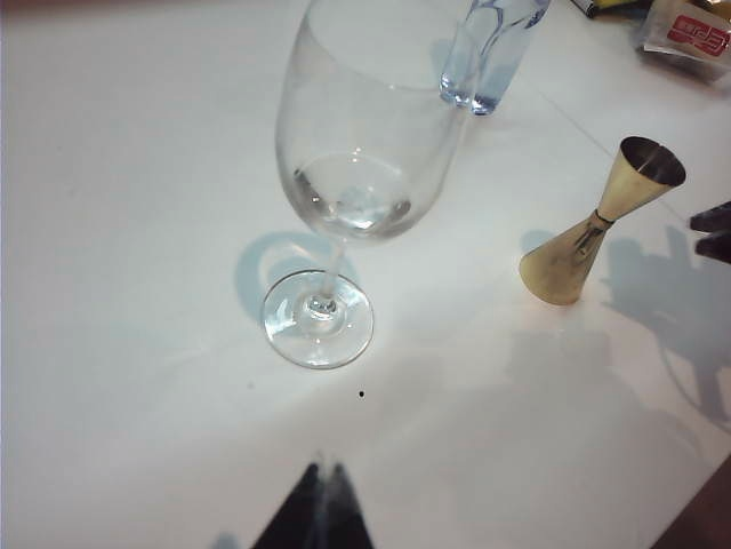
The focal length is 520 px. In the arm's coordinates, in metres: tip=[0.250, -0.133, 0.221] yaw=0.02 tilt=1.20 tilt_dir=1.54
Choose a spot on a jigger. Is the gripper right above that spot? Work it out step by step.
Jigger: pixel (645, 170)
Going straight down, the gripper lands: below the image
Offset right in the image ≈ 0.188 m
Offset up in the image ≈ 0.227 m
Image right, in the arm's axes = (cos(yaw), sin(yaw)) = (cos(0.02), sin(0.02)) = (1.000, 0.020)
Image up, in the arm's axes = (-sin(yaw), cos(yaw)) = (-0.020, 1.000)
Move = offset right × image right + offset up × image up = 0.188 × (1.000, 0.020) + 0.227 × (-0.020, 1.000) = (0.183, 0.231) m
Target = tip + move = (0.250, -0.133) + (0.183, 0.231) = (0.433, 0.098) m
Length of the move = √(0.183² + 0.231²) = 0.295 m
Lined up (within 0.02 m)? 0.295 ≥ 0.02, so no
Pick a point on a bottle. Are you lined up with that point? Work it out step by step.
Bottle: pixel (500, 25)
Going straight down, the gripper lands: below the image
Offset right in the image ≈ 0.123 m
Offset up in the image ≈ 0.418 m
Image right, in the arm's axes = (cos(yaw), sin(yaw)) = (cos(0.02), sin(0.02)) = (1.000, 0.020)
Image up, in the arm's axes = (-sin(yaw), cos(yaw)) = (-0.020, 1.000)
Move = offset right × image right + offset up × image up = 0.123 × (1.000, 0.020) + 0.418 × (-0.020, 1.000) = (0.115, 0.420) m
Target = tip + move = (0.250, -0.133) + (0.115, 0.420) = (0.365, 0.287) m
Length of the move = √(0.115² + 0.420²) = 0.435 m
Lined up (within 0.02 m)? 0.435 ≥ 0.02, so no
